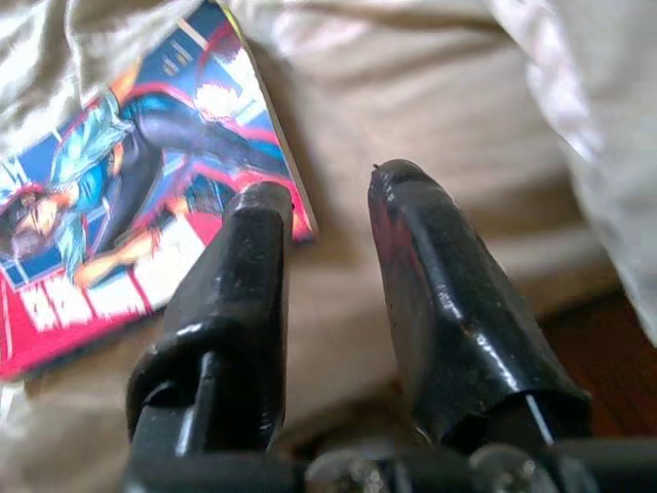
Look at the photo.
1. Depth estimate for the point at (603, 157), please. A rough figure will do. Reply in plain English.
It's roughly 6 inches from the lens.
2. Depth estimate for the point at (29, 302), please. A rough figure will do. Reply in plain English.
It's roughly 10 inches from the lens.
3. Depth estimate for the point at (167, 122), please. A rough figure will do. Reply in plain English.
It's roughly 9 inches from the lens.
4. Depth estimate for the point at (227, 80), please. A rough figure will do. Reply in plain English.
It's roughly 9 inches from the lens.
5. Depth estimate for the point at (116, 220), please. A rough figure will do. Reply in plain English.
It's roughly 9 inches from the lens.
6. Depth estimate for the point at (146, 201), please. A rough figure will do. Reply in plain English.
It's roughly 9 inches from the lens.
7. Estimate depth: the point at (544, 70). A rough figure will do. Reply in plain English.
The point at (544, 70) sits about 7 inches away.
